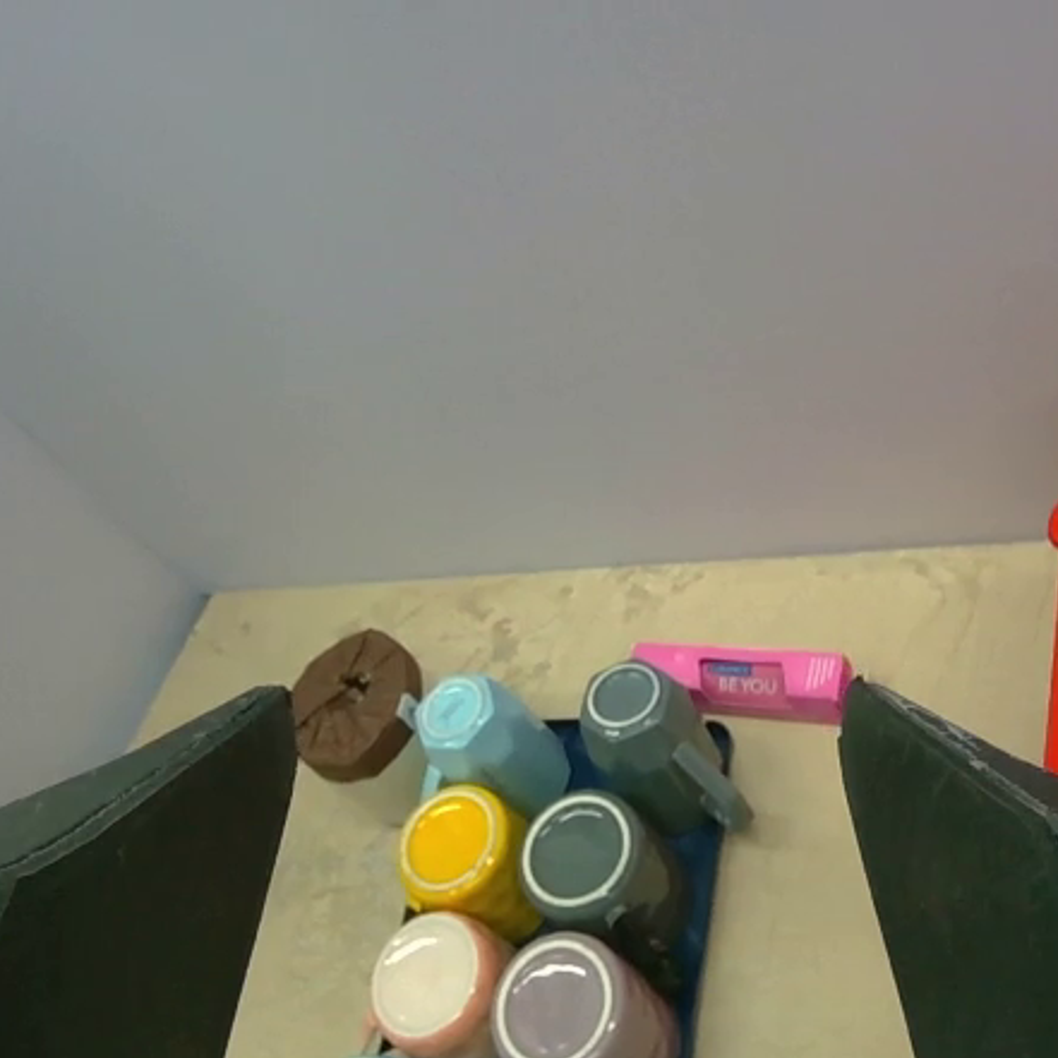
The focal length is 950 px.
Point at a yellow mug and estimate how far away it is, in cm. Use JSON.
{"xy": [461, 840], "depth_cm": 60.9}
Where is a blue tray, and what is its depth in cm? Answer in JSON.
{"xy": [694, 850], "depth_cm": 63.2}
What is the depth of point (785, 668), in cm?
65.7
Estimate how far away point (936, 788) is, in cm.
10.9
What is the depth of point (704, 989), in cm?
57.7
